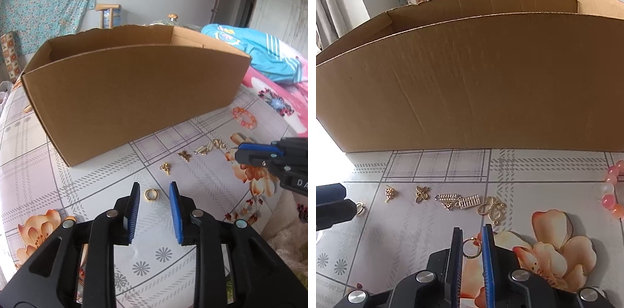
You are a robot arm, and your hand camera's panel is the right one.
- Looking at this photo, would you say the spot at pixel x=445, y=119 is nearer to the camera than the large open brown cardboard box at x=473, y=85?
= No
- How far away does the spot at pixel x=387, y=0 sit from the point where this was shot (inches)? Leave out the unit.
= 60.8
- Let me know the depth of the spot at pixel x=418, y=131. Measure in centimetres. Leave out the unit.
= 18.9
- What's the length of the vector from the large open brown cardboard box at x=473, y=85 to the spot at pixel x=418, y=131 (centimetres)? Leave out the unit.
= 7.1
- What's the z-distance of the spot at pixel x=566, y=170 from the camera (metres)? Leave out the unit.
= 0.162
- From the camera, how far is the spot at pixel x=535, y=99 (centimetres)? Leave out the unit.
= 14.3
